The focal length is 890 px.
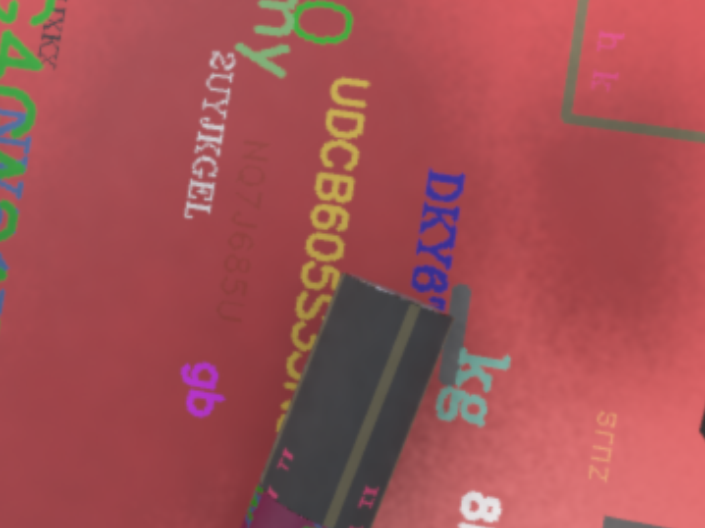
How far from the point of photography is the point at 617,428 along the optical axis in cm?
17.1

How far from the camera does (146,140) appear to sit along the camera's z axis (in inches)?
6.67

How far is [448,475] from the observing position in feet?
0.56

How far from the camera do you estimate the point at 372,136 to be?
0.17m

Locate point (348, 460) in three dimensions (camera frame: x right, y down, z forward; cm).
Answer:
(-0.1, 3.2, 15.0)

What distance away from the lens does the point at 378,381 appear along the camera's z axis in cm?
14.9

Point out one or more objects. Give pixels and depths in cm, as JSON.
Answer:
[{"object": "battery", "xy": [325, 477], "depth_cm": 15.0}]

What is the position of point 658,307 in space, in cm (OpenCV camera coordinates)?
(5.5, 0.7, 17.0)

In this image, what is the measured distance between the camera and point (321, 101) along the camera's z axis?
169 mm

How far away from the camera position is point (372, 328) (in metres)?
0.15

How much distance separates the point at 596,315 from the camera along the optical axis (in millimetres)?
170
